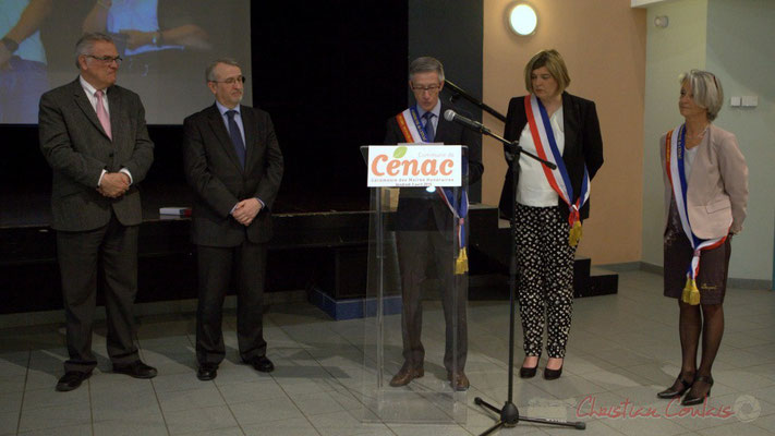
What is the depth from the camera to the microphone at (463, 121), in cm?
301.0
